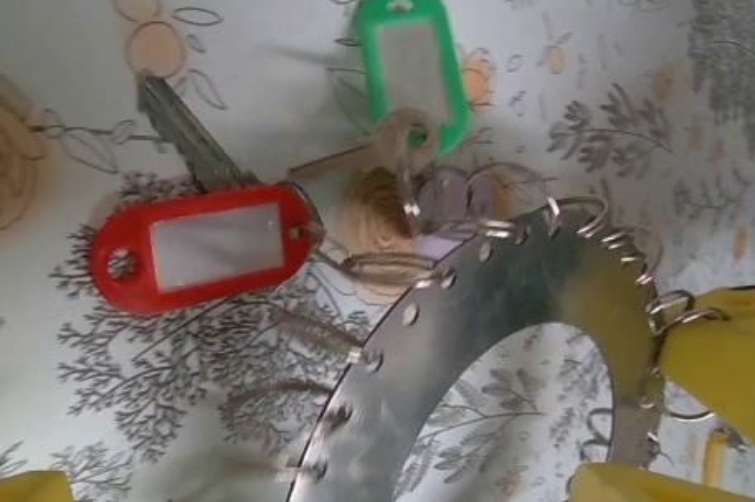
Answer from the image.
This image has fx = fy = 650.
Should the robot move its gripper left or right to get away from the green tag?
Left.
To bring the green tag over to the red-tagged key, does the robot need to move it down or up in the image?
Down.
Moving the red-tagged key horizontally to reach the green tag: right or left?
Right.
